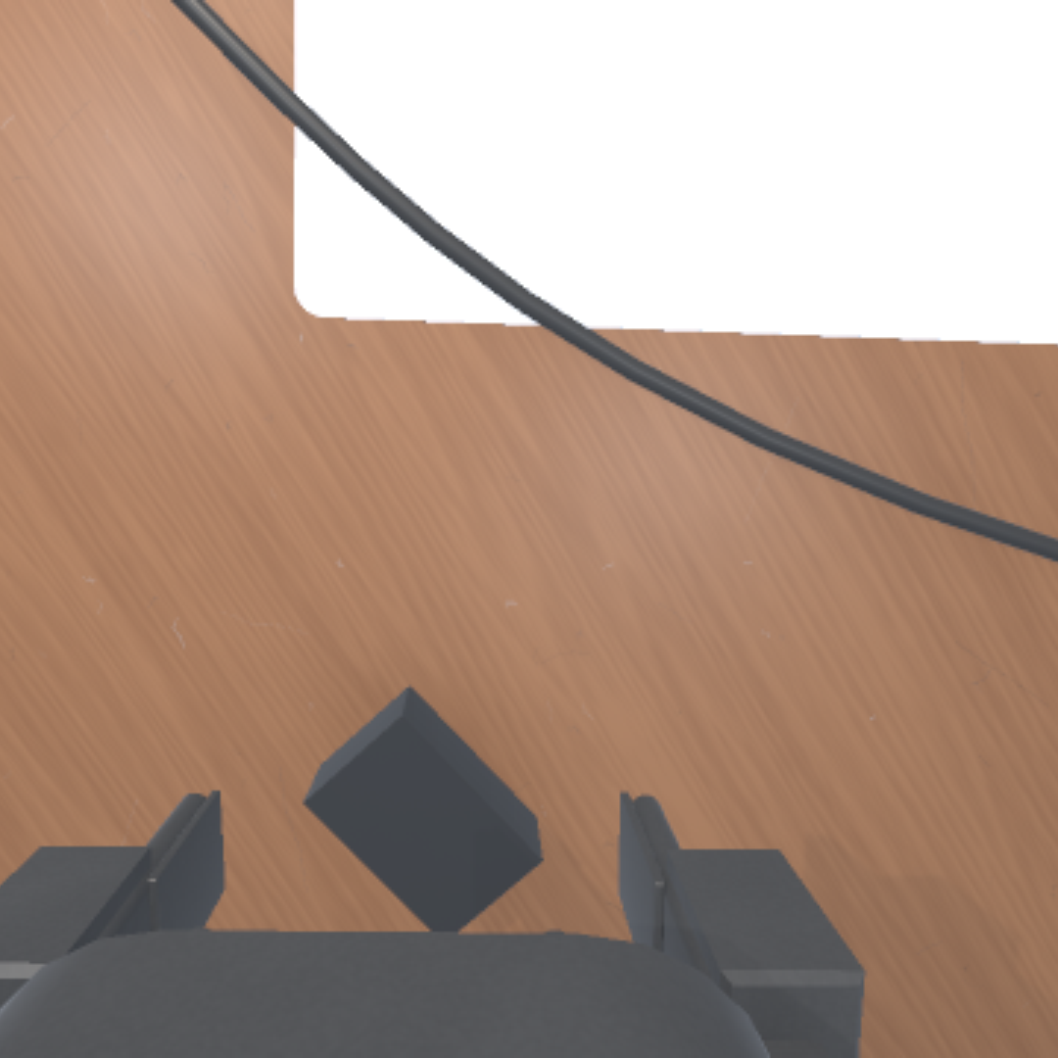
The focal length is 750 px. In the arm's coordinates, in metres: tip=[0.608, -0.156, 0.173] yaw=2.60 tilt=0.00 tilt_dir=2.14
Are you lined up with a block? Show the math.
Block: at (424, 815)
Going straight down, the gripper lands at: (446, 652)
Offset right in the picture ≈ -0.005 m
Offset up in the picture ≈ -0.039 m
Picture right, in the arm's axes = (cos(yaw), sin(yaw)) = (cos(2.60), sin(2.60)) = (-0.857, 0.516)
Picture up, in the arm's axes = (-sin(yaw), cos(yaw)) = (-0.516, -0.857)
Move = offset right * picture right + offset up * picture up = -0.005 * (-0.857, 0.516) + (-0.039) * (-0.516, -0.857) = (0.024, 0.031) m
Target = tip + move = (0.608, -0.156) + (0.024, 0.031) = (0.632, -0.125) m
Distance to move = sqrt(0.024^2 + 0.031^2) = 0.039 m
Lined up (within 0.02 m)? 0.039 >= 0.02, so no
